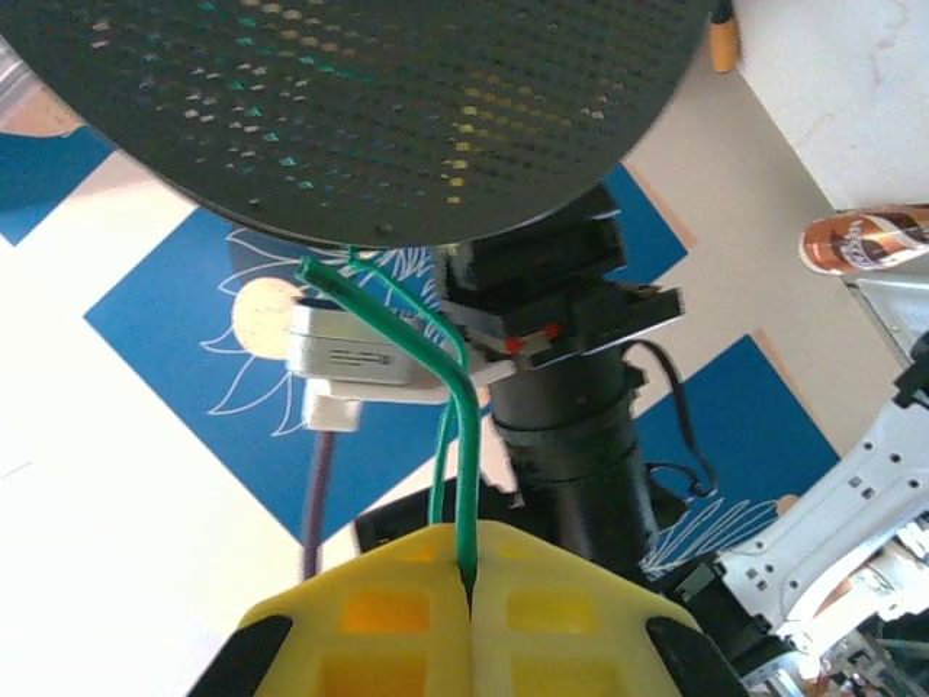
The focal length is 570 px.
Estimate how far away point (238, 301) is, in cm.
69.0
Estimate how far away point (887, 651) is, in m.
3.001
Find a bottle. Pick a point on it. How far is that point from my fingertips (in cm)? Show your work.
Where the fingertips would meet: at (469, 552), depth ≈ 9.4 cm
Bottle: at (868, 238), depth ≈ 50.8 cm
Ahead = object depth - fingertip depth = 50.8 - 9.4 = 41.4 cm
Right of the fingertips ≈ 36.5 cm
Down from the fingertips ≈ -13.2 cm
Total distance = √(ahead² + right² + down²) = √(41.4² + 36.5² + (-13.2)²) = 56.7 cm
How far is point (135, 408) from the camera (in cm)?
71.8
